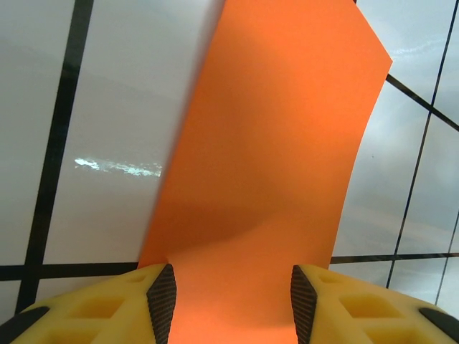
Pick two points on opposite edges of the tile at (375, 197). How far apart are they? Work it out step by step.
Actual size ≈ 9.5 cm
Opposite edges: (362, 255), (401, 93)
Size in the image = √((401 − 362)² + (255 − 93)²) = 167 px
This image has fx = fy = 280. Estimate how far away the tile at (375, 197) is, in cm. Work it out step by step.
Distance = focal length × actual size ÷ size in the image = 280 × 9.5 ÷ 167 = 15.9 cm
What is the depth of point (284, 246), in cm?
12.2
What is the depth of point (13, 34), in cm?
6.3
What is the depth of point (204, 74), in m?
0.090
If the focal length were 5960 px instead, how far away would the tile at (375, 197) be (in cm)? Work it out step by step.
Distance = focal length × actual size ÷ size in the image = 5960 × 9.5 ÷ 167 = 339.0 cm
